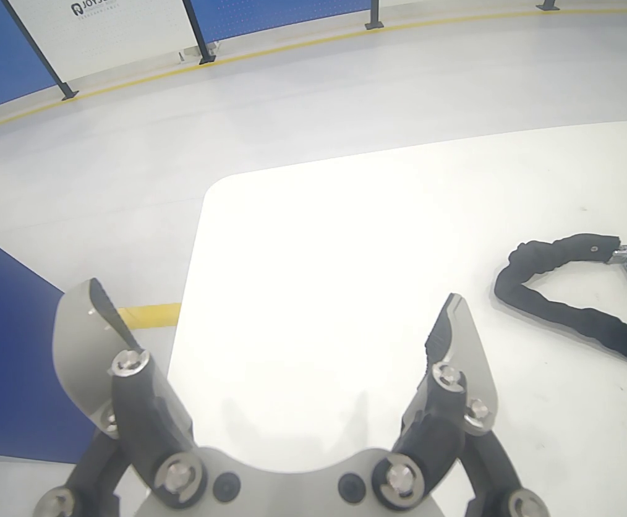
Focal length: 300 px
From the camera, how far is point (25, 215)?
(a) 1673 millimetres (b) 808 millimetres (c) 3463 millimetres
(a) 1673 millimetres

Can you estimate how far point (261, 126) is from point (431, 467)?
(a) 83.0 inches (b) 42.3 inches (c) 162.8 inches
(a) 83.0 inches

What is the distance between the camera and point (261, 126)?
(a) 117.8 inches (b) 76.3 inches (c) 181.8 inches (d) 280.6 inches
(b) 76.3 inches

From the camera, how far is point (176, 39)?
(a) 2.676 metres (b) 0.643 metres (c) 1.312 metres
(a) 2.676 metres

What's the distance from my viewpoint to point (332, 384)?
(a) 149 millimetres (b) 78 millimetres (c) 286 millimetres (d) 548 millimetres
(c) 286 millimetres

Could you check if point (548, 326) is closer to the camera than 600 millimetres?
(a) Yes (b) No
(a) Yes

